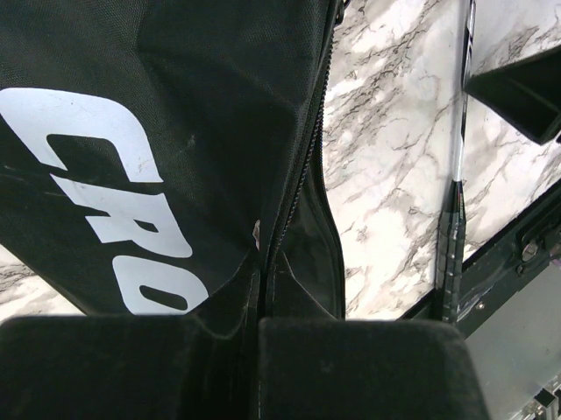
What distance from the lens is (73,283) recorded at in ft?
0.713

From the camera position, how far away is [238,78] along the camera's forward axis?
172 millimetres

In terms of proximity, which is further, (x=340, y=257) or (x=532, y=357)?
(x=532, y=357)

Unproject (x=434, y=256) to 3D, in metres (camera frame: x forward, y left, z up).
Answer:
(0.382, -0.169, -0.048)

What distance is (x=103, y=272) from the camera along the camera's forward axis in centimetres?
22.2

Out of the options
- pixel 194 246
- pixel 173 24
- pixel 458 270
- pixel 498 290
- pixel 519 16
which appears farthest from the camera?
pixel 498 290

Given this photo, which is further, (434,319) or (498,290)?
(498,290)

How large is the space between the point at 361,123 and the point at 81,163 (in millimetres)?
199

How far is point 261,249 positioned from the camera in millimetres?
130

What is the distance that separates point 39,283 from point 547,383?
916 mm

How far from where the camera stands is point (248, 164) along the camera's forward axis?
195 millimetres

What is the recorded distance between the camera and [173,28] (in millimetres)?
168

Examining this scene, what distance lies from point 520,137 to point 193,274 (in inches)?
14.43

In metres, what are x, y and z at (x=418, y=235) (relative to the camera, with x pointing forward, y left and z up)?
(0.356, -0.141, -0.023)

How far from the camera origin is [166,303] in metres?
0.248

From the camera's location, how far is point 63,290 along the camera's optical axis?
8.59 inches

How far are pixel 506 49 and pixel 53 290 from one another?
0.415m

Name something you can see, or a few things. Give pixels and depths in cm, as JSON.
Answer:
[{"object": "fabric", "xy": [131, 105], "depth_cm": 18.4}]
